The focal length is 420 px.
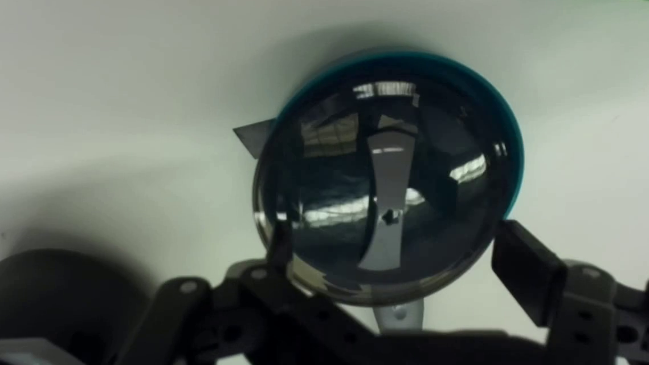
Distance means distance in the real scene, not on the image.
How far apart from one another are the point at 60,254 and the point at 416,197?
183mm

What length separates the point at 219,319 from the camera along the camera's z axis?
111 mm

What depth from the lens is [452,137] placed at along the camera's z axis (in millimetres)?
169

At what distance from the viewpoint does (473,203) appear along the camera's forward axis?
0.596 feet

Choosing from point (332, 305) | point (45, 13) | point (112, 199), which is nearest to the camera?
point (332, 305)

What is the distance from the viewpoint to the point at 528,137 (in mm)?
203

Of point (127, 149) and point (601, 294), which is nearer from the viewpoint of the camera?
point (601, 294)

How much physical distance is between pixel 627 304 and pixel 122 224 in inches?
8.71

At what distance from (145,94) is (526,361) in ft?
0.589

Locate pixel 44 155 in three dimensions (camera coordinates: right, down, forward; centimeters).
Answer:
(-14.0, -1.3, 20.5)

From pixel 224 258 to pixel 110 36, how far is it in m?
0.127

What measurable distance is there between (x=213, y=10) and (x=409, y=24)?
0.082 metres

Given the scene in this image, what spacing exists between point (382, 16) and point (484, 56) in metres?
0.048

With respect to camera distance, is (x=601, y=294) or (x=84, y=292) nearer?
(x=601, y=294)

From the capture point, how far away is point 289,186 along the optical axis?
179 millimetres

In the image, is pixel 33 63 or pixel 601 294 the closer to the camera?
pixel 601 294

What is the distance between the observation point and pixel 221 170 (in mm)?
210

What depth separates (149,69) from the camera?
186 millimetres

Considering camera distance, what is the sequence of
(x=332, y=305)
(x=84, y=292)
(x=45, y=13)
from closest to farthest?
(x=332, y=305) → (x=45, y=13) → (x=84, y=292)

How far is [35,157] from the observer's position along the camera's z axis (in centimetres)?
20.6

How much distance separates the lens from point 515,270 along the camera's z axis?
0.146 metres

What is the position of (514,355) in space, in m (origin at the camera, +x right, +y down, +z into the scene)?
(0.041, 0.037, 0.091)

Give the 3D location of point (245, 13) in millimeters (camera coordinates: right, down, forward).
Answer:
(-33, -71, 175)
